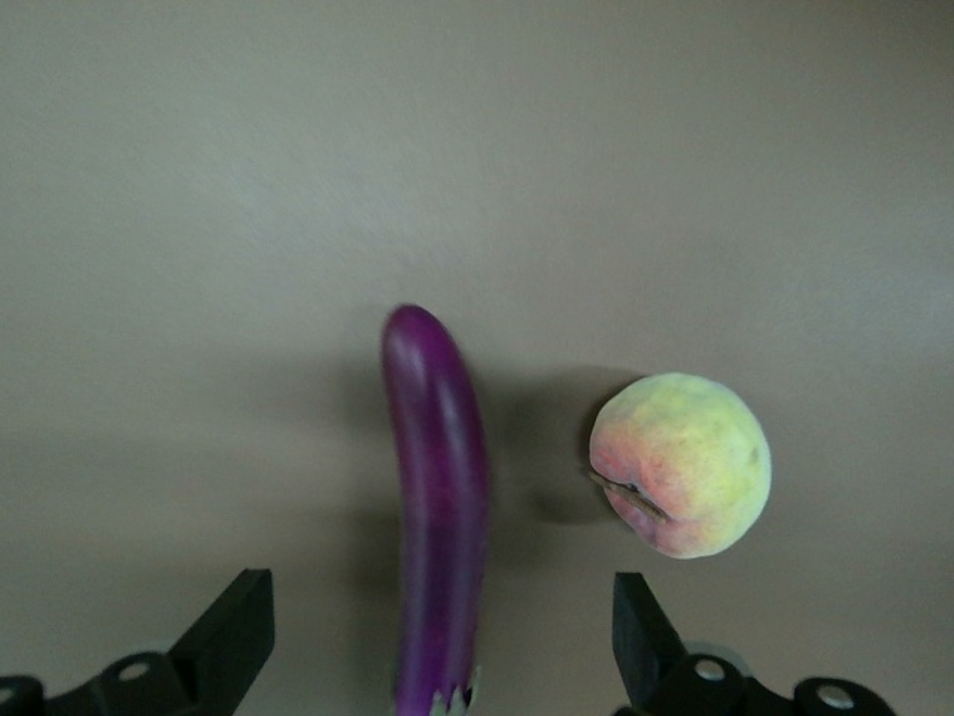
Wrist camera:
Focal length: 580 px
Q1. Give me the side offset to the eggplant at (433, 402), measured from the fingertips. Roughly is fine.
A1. 0.01 m to the left

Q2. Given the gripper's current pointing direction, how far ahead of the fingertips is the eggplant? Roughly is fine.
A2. Roughly 0.09 m

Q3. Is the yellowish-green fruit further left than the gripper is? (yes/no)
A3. No

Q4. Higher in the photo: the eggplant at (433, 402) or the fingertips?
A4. The eggplant at (433, 402)

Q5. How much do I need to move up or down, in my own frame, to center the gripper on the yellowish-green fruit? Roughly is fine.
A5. 0.02 m up

